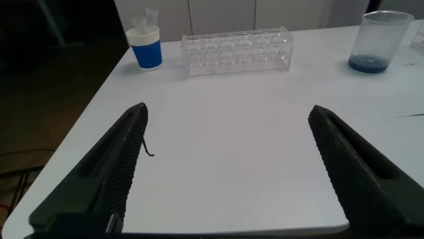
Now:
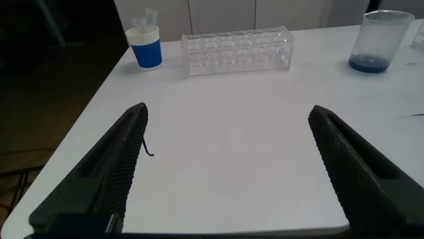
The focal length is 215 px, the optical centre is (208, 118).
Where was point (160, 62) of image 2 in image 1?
[160, 62]
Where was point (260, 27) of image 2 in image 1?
[260, 28]
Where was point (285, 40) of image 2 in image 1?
[284, 40]
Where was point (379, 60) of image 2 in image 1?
[379, 60]
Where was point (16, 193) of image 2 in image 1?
[16, 193]
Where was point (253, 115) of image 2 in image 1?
[253, 115]
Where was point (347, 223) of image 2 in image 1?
[346, 222]
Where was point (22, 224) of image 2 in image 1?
[22, 224]
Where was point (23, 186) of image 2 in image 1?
[23, 187]
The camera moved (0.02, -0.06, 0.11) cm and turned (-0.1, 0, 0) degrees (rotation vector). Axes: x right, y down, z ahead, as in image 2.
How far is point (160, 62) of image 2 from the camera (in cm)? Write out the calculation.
Same point in image 1: (160, 62)
Lens distortion: small
Without the rotation = (160, 62) rotated by (0.1, 0, 0) degrees = (160, 62)
Parallax in x = 160 - 160 = 0 px, too small to triangulate
Depth ~ 53.8 cm
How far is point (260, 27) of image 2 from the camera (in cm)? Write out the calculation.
Same point in image 1: (260, 28)
Lens distortion: small
Without the rotation = (260, 28) rotated by (0.1, 0, 0) degrees = (260, 28)
Parallax in y = 28 - 27 = 1 px, too small to triangulate
Depth ~ 133.7 cm
